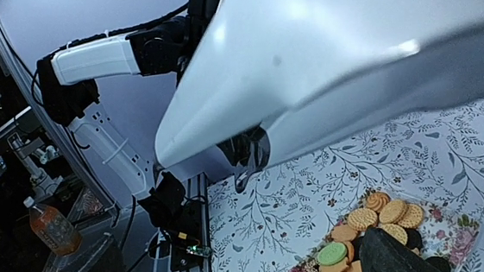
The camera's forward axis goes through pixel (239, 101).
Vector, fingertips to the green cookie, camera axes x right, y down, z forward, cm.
13.5, 16.2, 27.3

